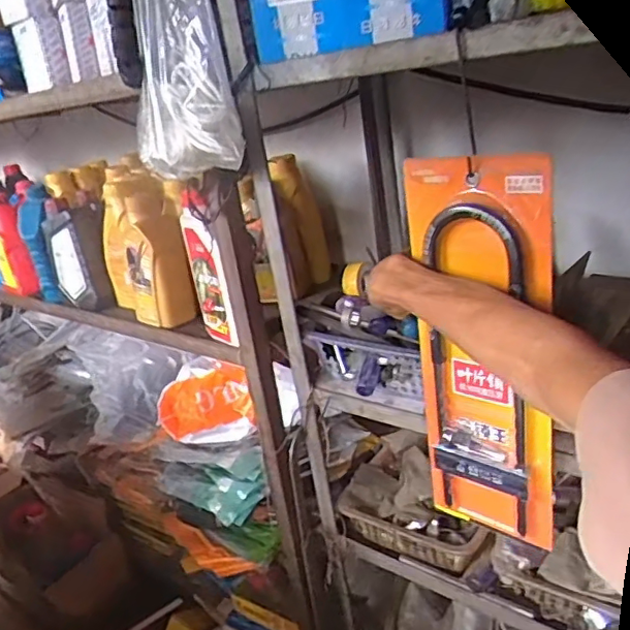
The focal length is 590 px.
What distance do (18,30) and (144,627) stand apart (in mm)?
1151

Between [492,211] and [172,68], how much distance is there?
0.352m

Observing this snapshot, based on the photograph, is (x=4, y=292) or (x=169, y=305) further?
(x=4, y=292)

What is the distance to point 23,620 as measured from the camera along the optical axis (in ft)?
4.995

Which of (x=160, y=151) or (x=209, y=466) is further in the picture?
(x=209, y=466)

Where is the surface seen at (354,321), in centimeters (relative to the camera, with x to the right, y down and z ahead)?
(4.6, 0.8, 68.3)

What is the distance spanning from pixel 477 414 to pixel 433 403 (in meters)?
0.050

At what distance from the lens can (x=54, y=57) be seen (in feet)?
3.101

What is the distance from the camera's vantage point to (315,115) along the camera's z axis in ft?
3.499

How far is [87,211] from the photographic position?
1.170 m

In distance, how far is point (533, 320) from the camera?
445mm

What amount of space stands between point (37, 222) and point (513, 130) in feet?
2.969

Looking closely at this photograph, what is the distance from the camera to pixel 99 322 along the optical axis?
1.088 m

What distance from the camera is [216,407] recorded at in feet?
3.514

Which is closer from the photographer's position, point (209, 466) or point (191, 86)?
point (191, 86)

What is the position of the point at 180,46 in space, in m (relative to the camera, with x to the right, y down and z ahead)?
(-0.134, -0.267, 0.589)

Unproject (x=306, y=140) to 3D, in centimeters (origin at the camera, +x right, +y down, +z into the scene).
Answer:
(-1.7, -33.7, 114.4)

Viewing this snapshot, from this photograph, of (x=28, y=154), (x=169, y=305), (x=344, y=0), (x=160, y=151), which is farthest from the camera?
(x=28, y=154)

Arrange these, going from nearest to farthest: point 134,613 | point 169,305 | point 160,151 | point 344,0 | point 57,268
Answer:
point 344,0 < point 160,151 < point 169,305 < point 57,268 < point 134,613

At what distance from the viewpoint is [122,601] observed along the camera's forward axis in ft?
4.335

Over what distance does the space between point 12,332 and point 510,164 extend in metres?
1.754

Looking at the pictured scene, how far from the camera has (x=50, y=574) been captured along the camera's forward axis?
1435 mm

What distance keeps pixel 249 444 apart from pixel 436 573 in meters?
0.395
